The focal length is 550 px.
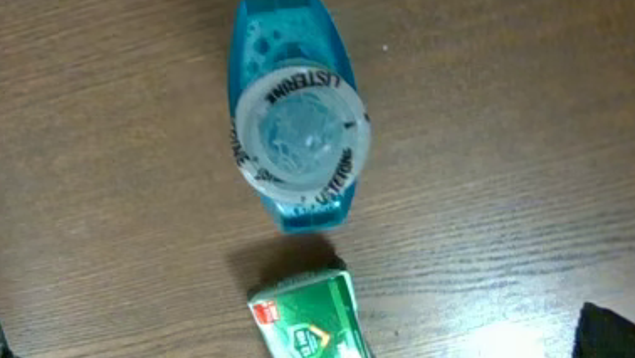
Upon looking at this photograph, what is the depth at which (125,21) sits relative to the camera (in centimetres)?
27.6

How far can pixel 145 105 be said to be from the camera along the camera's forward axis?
287 mm

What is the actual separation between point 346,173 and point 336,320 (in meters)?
0.181

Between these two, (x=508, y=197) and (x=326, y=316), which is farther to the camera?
(x=508, y=197)

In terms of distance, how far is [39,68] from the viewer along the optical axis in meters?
0.279

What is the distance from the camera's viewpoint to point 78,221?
11.79 inches

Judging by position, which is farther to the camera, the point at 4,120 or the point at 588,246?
the point at 588,246

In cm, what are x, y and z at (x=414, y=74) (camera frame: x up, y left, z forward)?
(5.5, -5.0, 29.2)

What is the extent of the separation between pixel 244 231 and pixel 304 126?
0.196 meters

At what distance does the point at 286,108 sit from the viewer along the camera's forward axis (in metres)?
0.117

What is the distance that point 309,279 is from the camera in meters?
0.289

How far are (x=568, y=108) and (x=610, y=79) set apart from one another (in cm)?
2.6

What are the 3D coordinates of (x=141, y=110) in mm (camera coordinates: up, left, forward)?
(37, 96, 287)

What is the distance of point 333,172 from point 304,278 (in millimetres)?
180

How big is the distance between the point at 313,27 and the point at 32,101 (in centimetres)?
20.1

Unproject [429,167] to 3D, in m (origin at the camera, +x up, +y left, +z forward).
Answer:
(0.007, -0.060, 0.304)

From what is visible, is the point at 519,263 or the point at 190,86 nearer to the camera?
the point at 190,86

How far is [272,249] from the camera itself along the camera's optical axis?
31.0cm

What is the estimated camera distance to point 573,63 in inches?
11.63

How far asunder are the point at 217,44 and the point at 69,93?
3.35 inches

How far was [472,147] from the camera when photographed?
30.3 cm
